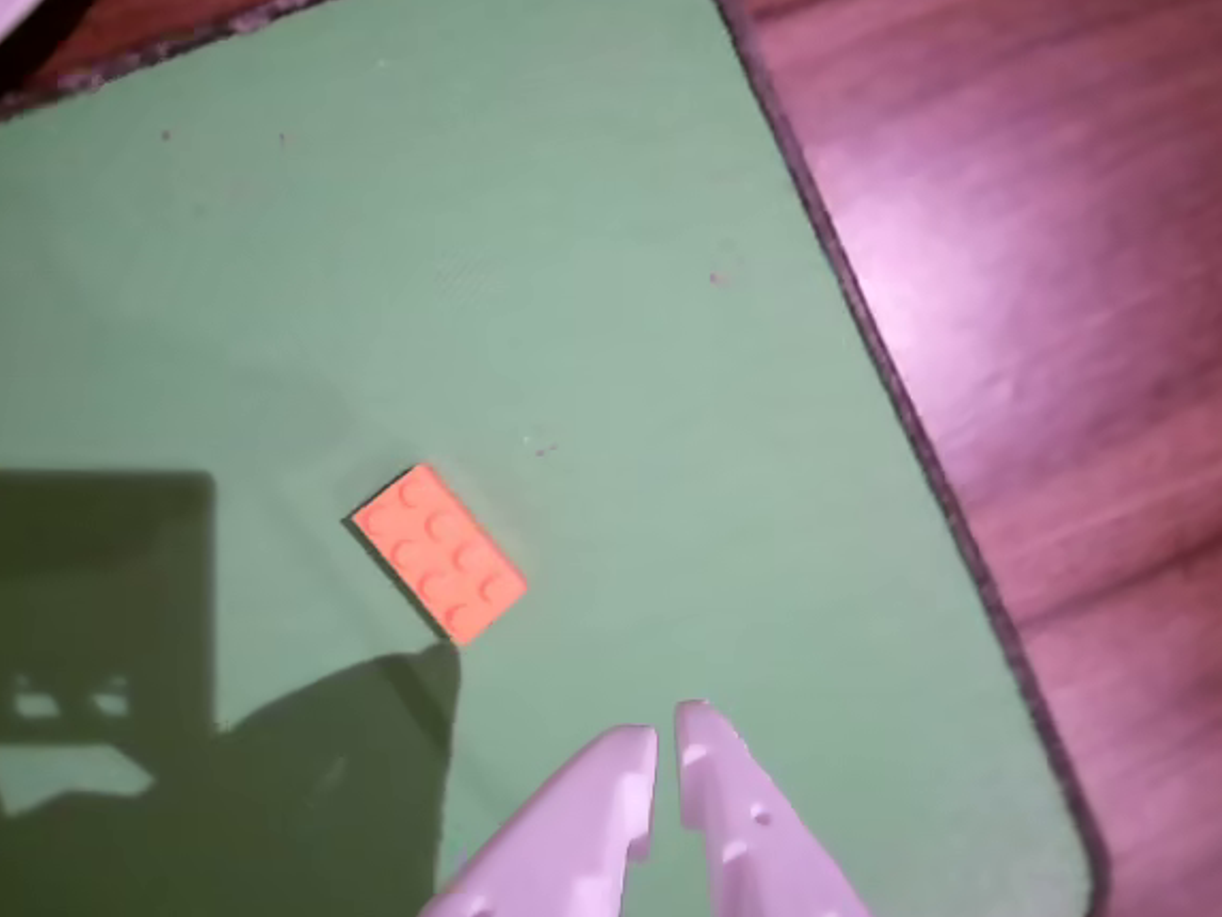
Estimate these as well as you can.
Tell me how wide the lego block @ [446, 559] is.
0.7 in
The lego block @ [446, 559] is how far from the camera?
6.1 in
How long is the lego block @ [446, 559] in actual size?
1.4 in
